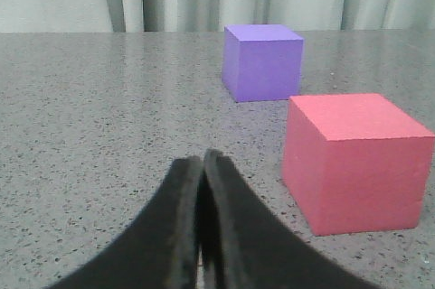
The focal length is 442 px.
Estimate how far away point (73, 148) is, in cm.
32.4
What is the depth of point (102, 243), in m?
0.233
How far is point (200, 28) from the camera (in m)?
0.695
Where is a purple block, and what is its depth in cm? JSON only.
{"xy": [262, 61], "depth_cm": 40.2}
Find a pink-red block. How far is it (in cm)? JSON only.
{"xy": [355, 161], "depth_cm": 22.9}
